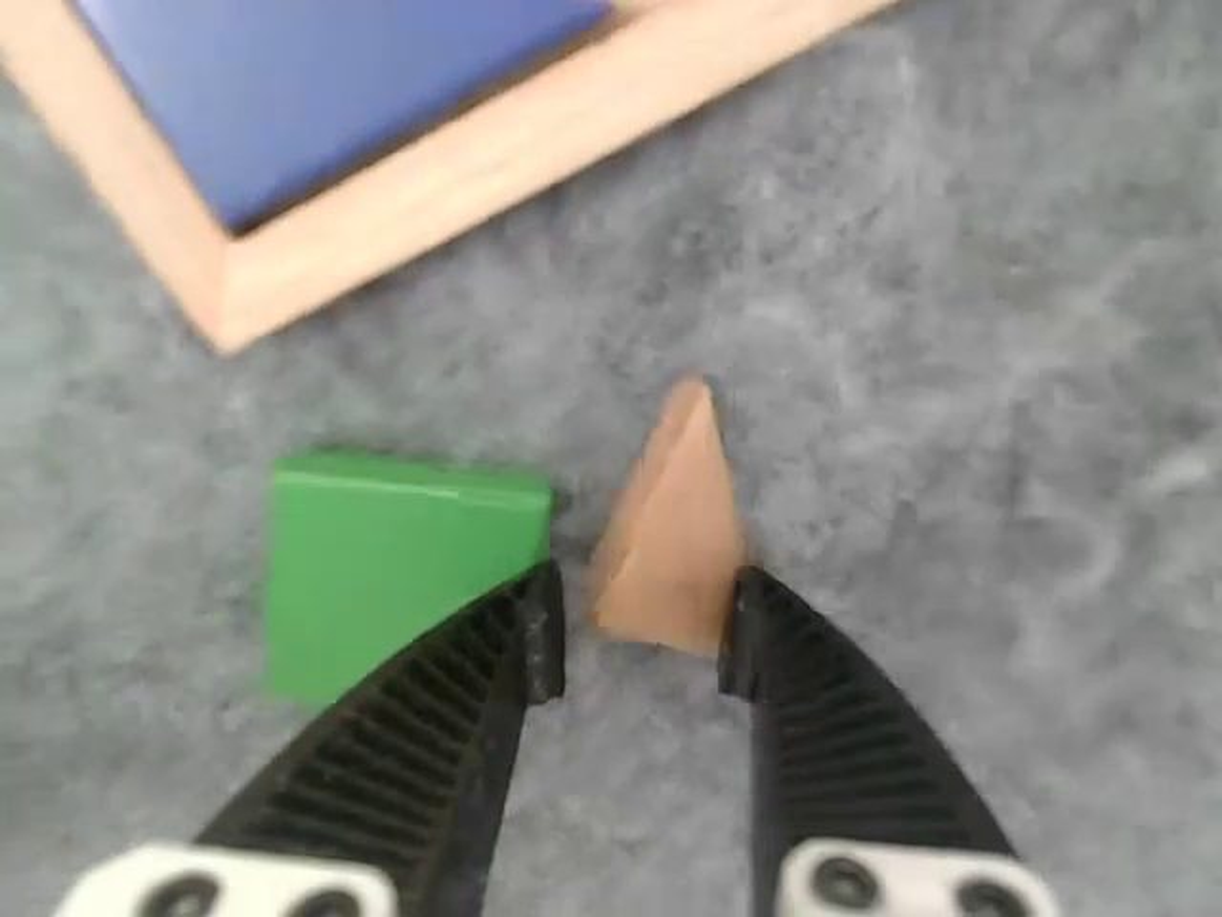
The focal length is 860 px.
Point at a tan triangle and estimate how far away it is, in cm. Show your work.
Position in the image: (669, 526)
Endpoints: (618, 496), (744, 536)
Apparent size = sqrt((744 - 618)**2 + (536 - 496)**2) = 132 px
Physical size ~ 2.0 cm
Depth = focal length * physical size / apparent size = 860 * 2.0 / 132 = 13.0 cm
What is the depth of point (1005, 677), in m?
0.143
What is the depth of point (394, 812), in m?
0.085
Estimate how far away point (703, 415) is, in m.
0.116
